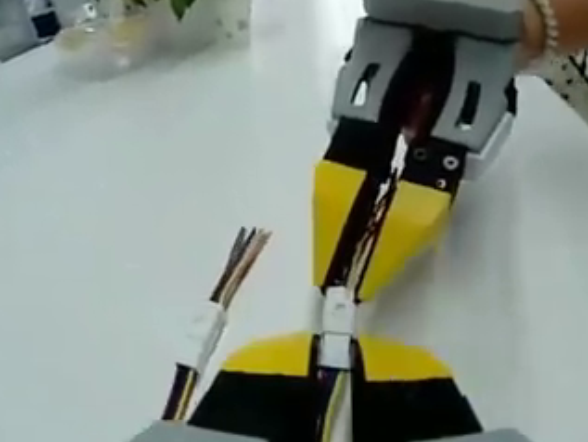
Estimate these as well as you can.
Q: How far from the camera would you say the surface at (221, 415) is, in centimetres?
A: The distance between the lens and the surface at (221, 415) is 7.0 centimetres.
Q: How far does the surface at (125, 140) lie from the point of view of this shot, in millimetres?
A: The camera sees the surface at (125, 140) at a depth of 329 millimetres.
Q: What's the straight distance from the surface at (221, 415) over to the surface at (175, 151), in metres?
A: Straight-line distance, the surface at (221, 415) to the surface at (175, 151): 0.267 metres.
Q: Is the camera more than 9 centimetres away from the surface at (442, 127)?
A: Yep
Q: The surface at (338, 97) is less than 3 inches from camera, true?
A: Nope
